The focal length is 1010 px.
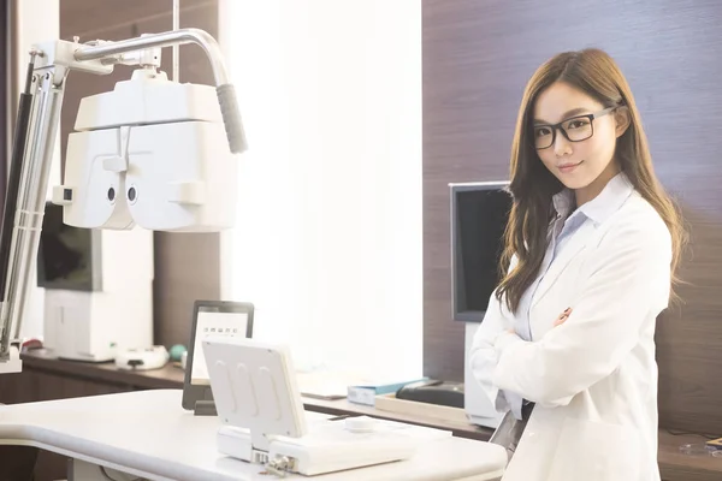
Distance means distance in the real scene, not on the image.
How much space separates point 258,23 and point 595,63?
2.24 m

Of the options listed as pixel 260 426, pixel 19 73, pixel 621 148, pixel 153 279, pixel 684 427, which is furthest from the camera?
pixel 19 73

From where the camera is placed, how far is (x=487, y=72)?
10.6 feet

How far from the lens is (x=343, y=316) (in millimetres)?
3752

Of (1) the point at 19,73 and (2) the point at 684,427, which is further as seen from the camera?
(1) the point at 19,73

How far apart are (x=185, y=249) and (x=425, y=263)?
129 centimetres

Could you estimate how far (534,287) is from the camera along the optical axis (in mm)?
2072

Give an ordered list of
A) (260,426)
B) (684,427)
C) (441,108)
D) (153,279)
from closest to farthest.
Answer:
1. (260,426)
2. (684,427)
3. (441,108)
4. (153,279)

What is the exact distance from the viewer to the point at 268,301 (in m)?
4.00

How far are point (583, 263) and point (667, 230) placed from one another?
0.18 meters

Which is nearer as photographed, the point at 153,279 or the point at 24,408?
the point at 24,408

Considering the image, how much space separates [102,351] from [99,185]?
216cm

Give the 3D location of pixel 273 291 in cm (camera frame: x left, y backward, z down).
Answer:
(34, -399, 20)

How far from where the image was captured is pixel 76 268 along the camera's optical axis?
4.12 metres

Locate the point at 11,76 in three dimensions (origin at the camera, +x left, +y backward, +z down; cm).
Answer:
(179, -518, -84)

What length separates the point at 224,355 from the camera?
178cm

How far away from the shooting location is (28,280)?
7.47ft

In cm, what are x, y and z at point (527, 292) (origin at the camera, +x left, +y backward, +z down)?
(-35, -209, 11)

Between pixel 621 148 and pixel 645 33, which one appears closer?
pixel 621 148

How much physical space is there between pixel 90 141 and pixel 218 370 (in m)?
0.62

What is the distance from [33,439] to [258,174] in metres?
2.03

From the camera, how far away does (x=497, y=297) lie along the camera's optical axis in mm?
2158

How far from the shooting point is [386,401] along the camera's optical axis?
304 centimetres
